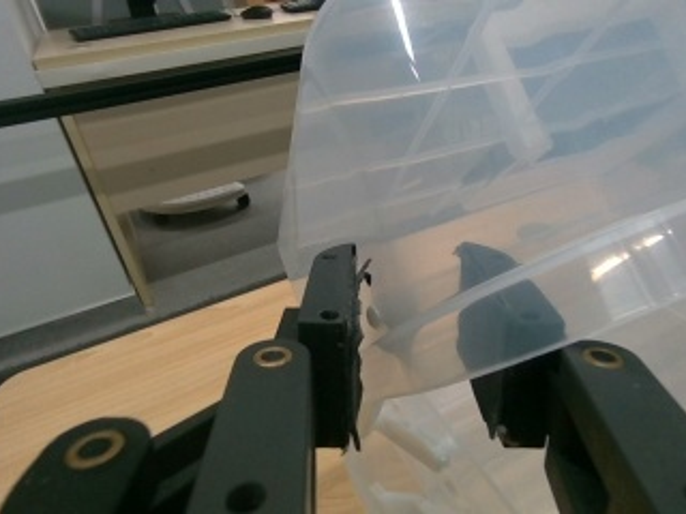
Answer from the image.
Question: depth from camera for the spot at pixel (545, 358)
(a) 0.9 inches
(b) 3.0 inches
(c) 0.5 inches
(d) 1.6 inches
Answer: (b) 3.0 inches

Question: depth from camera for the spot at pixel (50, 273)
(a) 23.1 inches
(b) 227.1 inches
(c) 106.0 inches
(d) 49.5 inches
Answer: (d) 49.5 inches

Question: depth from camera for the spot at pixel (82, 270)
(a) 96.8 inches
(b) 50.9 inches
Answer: (b) 50.9 inches

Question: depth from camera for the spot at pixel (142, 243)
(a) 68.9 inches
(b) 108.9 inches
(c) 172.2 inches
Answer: (a) 68.9 inches

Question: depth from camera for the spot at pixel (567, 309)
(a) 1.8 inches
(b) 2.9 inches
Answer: (b) 2.9 inches

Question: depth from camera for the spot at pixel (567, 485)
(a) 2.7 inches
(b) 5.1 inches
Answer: (a) 2.7 inches

